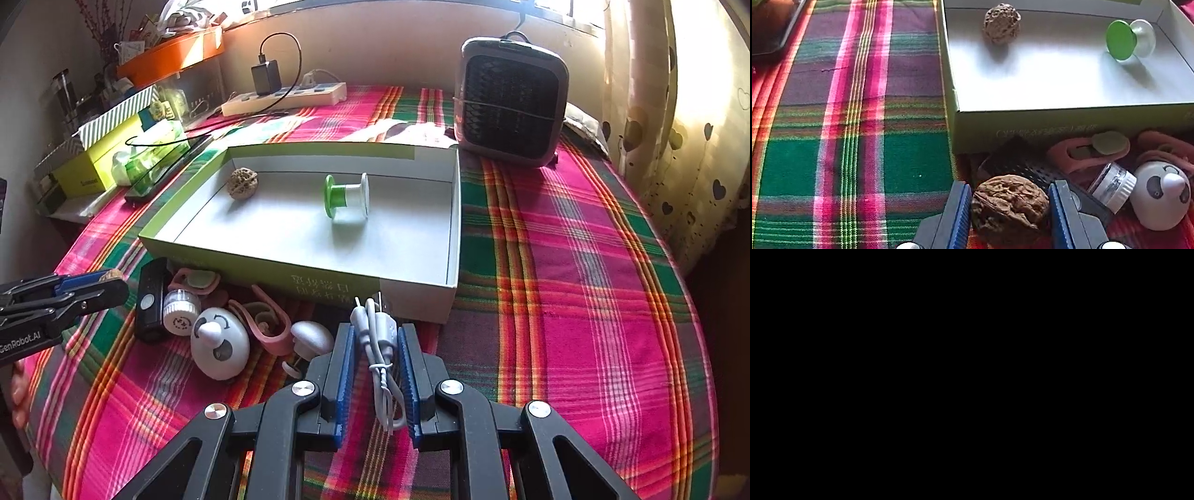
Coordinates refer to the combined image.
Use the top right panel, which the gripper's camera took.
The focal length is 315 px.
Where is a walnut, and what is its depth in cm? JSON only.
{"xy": [1002, 23], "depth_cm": 21.6}
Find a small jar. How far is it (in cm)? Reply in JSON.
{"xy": [1114, 181], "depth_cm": 14.6}
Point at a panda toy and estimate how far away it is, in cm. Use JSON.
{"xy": [1163, 195], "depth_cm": 15.5}
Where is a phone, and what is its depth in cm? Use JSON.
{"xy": [764, 18], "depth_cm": 20.3}
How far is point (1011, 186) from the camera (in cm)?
11.2
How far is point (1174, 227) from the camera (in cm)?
16.3
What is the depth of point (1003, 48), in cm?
23.4
